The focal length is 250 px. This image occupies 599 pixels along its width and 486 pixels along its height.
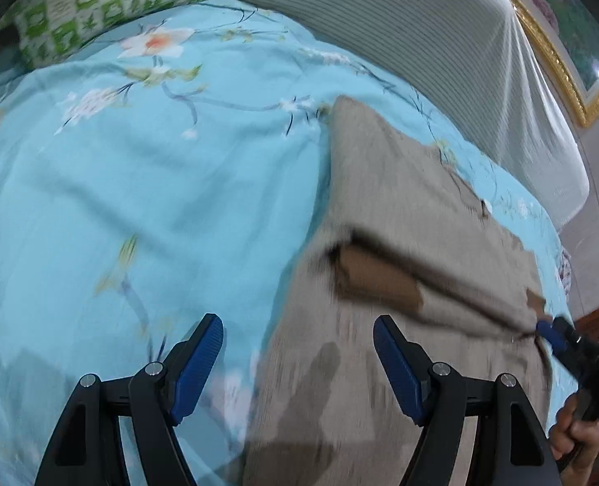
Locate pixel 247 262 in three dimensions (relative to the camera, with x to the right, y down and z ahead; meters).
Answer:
(-0.030, 0.011, 0.143)

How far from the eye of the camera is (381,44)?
1.043 ft

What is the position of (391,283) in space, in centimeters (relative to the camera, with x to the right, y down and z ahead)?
(6.2, 2.7, 16.2)

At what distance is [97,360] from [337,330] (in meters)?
0.135

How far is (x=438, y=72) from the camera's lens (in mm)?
345

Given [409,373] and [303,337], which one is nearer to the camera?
[409,373]

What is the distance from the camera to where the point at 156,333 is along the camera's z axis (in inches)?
4.05

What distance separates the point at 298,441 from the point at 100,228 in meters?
0.159

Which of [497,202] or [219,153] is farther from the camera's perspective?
[497,202]

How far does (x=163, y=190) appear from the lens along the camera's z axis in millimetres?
136

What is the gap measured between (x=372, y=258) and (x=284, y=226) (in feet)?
0.203

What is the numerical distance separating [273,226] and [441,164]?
26.6 cm

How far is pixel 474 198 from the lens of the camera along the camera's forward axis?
32.6 cm

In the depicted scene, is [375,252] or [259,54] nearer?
[375,252]

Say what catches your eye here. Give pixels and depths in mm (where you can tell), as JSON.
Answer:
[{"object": "light blue flowered bedsheet", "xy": [139, 180], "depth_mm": 130}, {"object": "beige-grey garment", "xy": [389, 230], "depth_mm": 168}, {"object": "grey striped headboard cushion", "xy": [446, 59], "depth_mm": 321}, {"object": "green checked pillow", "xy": [90, 5]}]

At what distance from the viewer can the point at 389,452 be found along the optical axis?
0.114 metres

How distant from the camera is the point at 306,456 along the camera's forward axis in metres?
0.101

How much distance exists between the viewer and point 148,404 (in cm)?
5.1
